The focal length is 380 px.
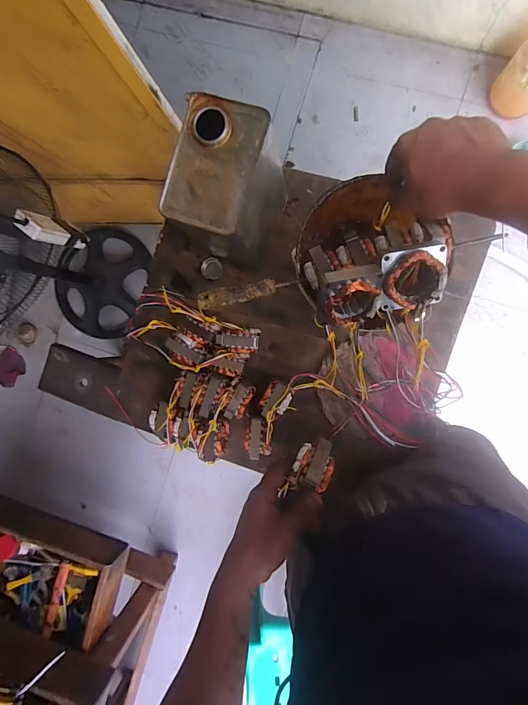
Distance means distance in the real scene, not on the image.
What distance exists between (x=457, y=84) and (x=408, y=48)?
0.211m

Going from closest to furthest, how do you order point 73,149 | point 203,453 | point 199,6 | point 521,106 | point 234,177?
point 234,177
point 203,453
point 73,149
point 521,106
point 199,6

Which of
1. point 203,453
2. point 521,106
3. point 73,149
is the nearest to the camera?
point 203,453

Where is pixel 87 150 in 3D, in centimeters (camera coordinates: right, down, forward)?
(-39.9, -45.5, 84.8)

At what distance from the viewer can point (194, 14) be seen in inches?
56.17

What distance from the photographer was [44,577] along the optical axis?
106.6 cm

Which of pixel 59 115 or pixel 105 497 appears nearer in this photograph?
pixel 59 115

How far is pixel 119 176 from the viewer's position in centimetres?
97.6

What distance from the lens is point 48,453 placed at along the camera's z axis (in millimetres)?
1588

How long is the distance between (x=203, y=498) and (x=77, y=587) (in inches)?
21.52

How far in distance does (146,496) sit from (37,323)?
0.835 metres

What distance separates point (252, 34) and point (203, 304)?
1.421 metres

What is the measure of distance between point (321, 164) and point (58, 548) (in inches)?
59.30

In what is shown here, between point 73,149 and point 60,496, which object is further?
point 60,496

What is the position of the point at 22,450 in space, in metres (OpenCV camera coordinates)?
(-1.090, 0.440, 1.692)

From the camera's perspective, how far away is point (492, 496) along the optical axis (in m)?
0.493

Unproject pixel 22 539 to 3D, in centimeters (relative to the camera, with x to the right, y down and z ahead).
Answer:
(-67.2, 51.8, 104.4)

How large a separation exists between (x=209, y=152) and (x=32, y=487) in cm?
175.7

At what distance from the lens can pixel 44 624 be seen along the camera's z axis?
3.504 ft

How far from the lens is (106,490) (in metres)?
1.584

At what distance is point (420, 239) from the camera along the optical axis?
465 mm

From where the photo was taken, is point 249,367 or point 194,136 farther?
point 249,367

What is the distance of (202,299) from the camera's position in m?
0.512
